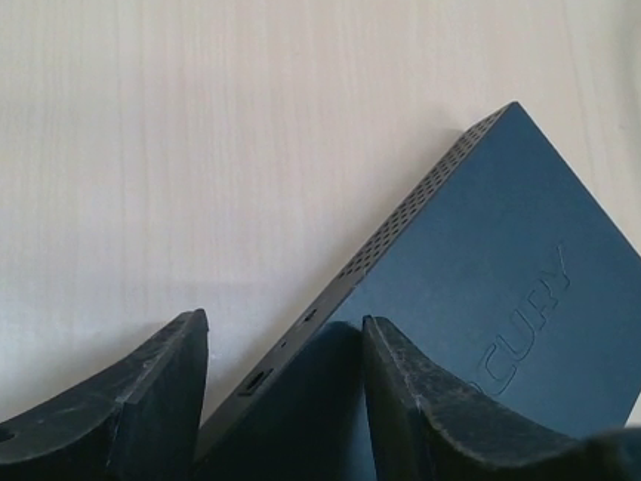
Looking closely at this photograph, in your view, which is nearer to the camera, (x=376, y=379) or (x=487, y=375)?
(x=376, y=379)

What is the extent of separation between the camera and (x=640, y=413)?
227 mm

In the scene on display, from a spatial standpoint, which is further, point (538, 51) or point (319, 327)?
point (538, 51)

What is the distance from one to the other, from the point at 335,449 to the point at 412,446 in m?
0.060

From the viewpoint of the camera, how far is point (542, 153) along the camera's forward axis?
0.631 ft

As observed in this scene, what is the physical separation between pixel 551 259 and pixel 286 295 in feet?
0.277

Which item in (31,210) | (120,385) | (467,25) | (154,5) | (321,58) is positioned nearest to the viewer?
(120,385)

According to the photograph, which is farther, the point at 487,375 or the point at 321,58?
the point at 321,58

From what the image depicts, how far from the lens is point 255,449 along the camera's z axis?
131 millimetres

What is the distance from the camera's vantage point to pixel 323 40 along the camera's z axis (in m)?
0.203

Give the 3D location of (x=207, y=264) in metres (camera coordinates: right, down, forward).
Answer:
(-0.032, 0.007, 0.165)

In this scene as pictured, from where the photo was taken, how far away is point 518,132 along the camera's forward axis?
0.190 meters

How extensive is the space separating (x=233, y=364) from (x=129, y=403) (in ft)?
0.242

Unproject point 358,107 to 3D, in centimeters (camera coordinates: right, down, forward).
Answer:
(1.3, -4.6, 20.2)

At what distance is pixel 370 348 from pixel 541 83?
168 mm

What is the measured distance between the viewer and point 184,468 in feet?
0.389

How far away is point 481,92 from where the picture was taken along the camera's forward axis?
0.759 ft

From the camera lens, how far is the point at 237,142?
178 millimetres

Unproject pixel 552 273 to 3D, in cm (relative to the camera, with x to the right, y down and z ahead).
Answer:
(7.3, 1.0, 18.2)

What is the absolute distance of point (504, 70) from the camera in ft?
0.789

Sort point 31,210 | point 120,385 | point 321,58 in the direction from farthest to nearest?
point 321,58 > point 31,210 > point 120,385
